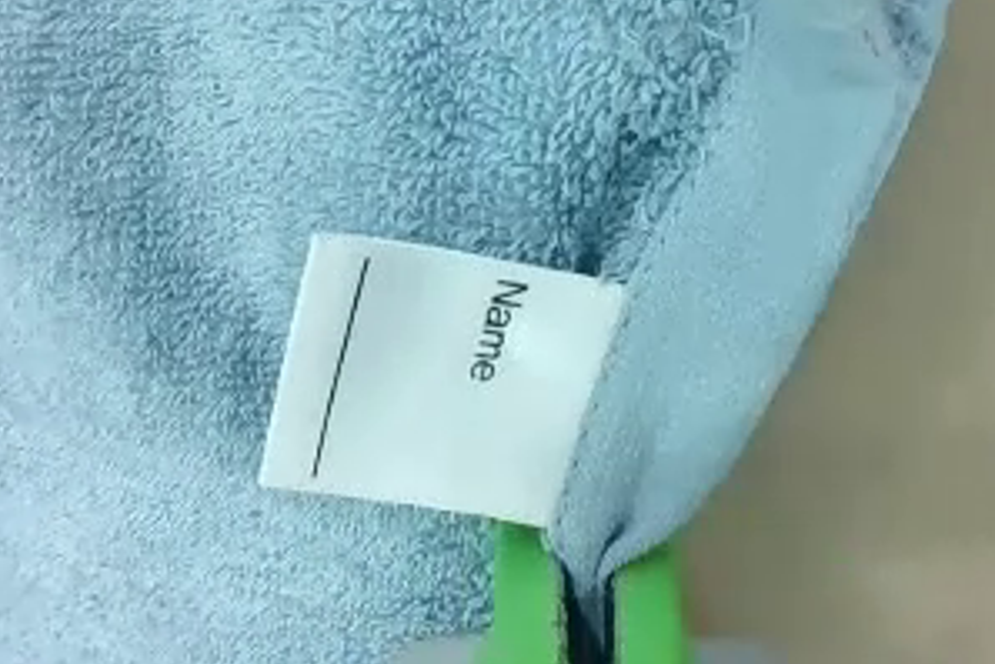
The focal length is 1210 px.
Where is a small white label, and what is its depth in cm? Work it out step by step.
Pixel: (442, 372)
Edges: (290, 354), (582, 411)
Span in pixels = sqrt((582 - 290)^2 + (411 - 354)^2) = 298 px
Actual span ≈ 3.6 cm
Distance from the camera = focal length * actual span / span in pixels = 1210 * 3.6 / 298 = 14.6 cm
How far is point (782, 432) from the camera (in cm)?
14.8
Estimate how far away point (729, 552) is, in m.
0.157
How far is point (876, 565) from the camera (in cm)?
15.6
